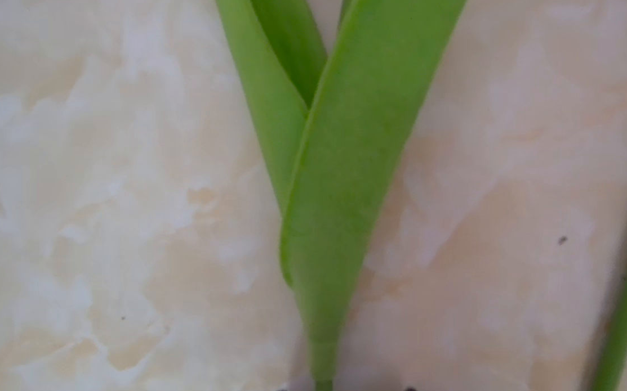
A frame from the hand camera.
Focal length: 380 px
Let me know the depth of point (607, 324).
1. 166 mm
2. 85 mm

2

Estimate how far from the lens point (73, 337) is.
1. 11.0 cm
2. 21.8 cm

1

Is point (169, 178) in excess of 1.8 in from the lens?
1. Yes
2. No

1

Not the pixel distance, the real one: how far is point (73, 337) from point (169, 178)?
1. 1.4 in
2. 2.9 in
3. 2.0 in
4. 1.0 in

3

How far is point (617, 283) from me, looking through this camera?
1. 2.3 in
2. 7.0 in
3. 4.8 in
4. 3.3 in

4

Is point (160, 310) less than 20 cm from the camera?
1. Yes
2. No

1

